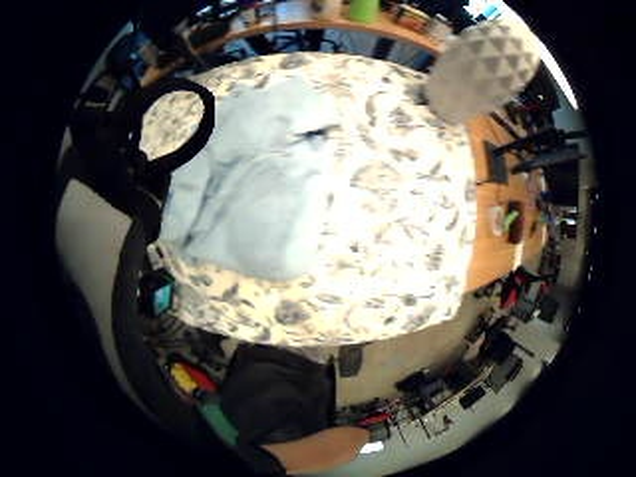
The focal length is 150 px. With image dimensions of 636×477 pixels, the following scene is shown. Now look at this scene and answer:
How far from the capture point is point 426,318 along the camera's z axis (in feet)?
0.969

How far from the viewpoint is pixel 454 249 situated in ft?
0.980

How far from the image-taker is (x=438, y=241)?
0.959 ft

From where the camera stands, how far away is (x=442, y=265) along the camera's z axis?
29.5 centimetres

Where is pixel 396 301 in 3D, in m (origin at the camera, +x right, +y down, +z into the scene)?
(0.164, 0.183, 0.286)

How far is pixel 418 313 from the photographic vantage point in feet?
0.960

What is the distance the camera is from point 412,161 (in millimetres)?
276

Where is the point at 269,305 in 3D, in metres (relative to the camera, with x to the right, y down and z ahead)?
(-0.104, 0.177, 0.273)

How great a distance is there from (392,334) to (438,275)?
18.2cm

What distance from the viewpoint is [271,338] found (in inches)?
11.03

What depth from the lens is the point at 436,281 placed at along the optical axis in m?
0.294

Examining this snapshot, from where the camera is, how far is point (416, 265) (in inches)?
11.37

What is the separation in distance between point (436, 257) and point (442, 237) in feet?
0.157

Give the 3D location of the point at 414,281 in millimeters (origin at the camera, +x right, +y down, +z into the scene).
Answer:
(205, 141, 289)

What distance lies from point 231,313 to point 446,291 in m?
0.520
